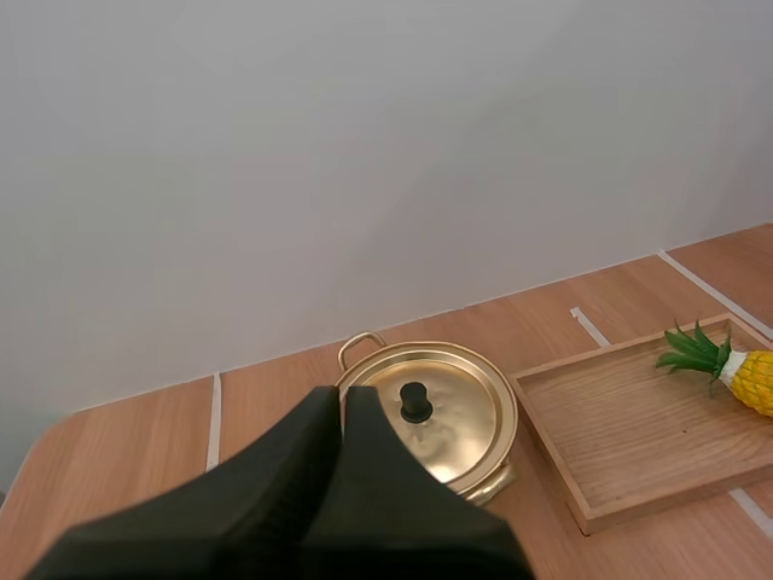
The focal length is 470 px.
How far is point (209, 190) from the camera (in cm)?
45.4
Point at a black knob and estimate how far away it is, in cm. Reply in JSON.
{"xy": [414, 400], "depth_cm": 38.4}
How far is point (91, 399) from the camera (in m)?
0.568
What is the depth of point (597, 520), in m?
0.364
